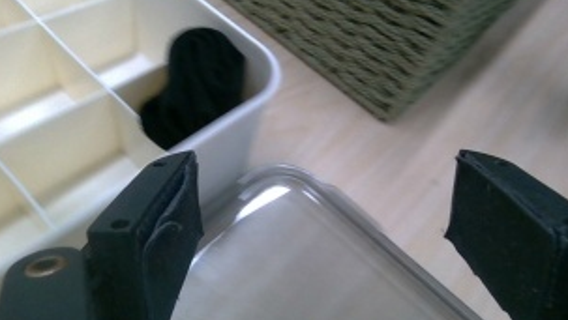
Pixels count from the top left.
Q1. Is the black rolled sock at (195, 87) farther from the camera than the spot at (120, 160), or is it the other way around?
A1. the spot at (120, 160)

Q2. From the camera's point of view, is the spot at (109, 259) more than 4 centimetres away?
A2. yep

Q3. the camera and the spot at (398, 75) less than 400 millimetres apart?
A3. yep

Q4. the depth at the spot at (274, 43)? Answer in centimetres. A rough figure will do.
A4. 32 centimetres

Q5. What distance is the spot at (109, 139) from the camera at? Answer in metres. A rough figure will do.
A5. 0.22 metres

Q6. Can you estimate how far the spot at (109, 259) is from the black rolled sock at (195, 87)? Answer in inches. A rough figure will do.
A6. 5 inches

